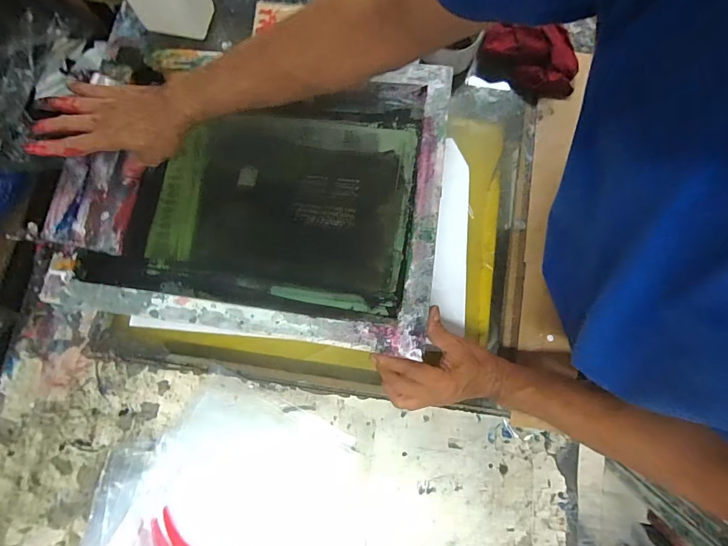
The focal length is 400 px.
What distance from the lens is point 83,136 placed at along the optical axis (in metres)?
0.429

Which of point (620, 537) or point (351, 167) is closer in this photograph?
point (351, 167)

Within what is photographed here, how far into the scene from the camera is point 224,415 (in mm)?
485

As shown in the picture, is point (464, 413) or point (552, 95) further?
point (552, 95)

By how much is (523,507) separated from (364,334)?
0.282 m

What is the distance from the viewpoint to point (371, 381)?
1.637 ft

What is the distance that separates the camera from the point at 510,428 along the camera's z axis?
48.4 cm

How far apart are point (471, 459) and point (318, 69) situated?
18.09 inches

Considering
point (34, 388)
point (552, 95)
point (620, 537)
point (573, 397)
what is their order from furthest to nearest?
point (620, 537), point (552, 95), point (34, 388), point (573, 397)

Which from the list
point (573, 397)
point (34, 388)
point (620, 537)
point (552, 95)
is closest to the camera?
point (573, 397)

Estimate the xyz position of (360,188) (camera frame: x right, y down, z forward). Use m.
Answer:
(-0.005, -0.108, 0.506)

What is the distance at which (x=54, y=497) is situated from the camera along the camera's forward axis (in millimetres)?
462

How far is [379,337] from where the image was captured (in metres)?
0.425

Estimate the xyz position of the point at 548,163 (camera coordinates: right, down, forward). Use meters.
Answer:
(0.256, -0.152, 0.553)

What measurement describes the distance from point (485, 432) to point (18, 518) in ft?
1.807

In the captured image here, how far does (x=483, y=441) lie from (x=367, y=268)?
9.92 inches

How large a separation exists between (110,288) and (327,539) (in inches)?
15.05

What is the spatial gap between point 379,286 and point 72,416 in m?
0.404

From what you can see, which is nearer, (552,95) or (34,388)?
(34,388)

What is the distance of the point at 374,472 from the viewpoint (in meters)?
0.470

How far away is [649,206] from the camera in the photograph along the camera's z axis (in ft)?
0.713

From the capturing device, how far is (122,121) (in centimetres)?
43.0

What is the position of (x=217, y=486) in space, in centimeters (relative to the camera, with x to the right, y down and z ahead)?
(-17.2, 25.1, 46.7)
